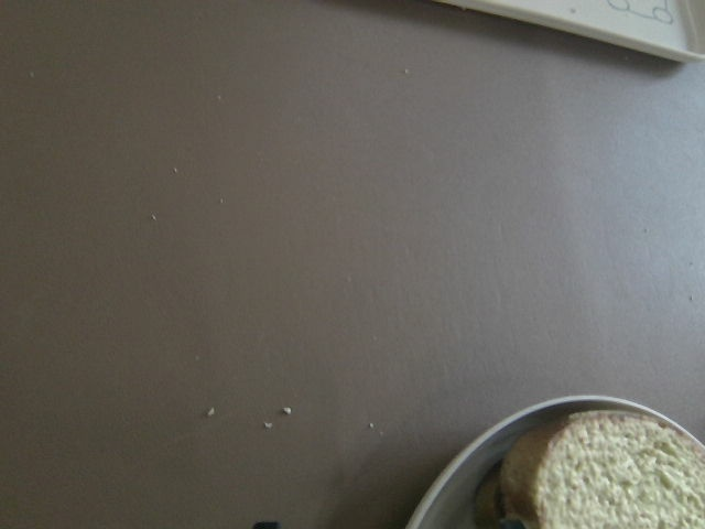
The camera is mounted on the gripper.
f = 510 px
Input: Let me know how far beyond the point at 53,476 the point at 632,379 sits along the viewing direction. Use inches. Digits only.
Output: 3.8
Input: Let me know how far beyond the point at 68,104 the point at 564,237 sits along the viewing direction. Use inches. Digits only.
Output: 3.1
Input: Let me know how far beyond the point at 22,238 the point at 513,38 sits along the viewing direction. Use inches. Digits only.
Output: 4.6
